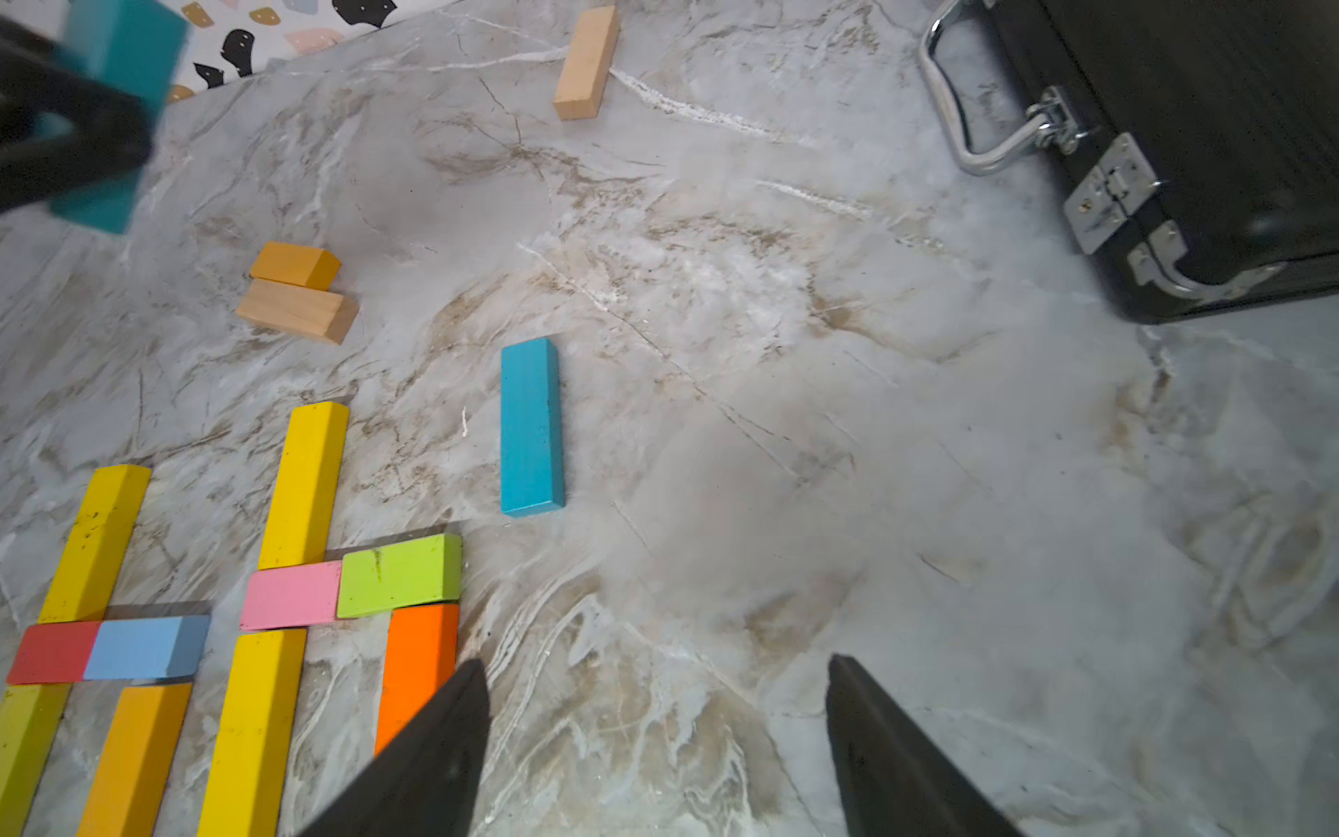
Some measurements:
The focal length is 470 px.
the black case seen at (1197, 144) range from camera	16.9 centimetres
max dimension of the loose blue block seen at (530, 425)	9.1 centimetres
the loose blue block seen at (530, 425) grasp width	3.3 centimetres
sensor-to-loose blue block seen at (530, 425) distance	24.7 centimetres
